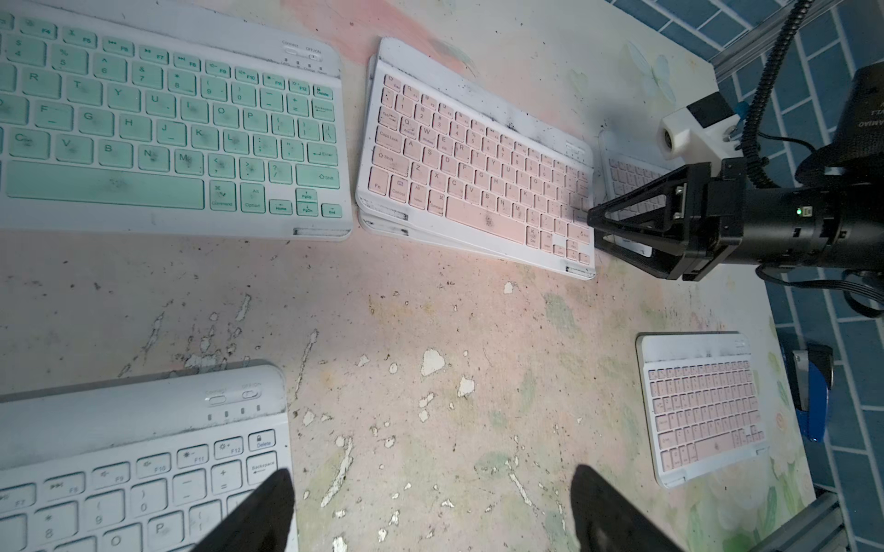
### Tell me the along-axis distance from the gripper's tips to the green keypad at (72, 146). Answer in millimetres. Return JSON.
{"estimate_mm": 121}

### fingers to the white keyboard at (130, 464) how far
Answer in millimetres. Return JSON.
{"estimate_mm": 175}

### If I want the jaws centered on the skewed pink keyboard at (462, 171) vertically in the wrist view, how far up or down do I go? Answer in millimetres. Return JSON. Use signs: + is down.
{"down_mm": -51}

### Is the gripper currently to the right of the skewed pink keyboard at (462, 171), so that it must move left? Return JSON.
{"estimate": false}

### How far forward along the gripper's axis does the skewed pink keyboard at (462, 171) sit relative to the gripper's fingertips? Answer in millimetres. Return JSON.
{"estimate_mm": 215}

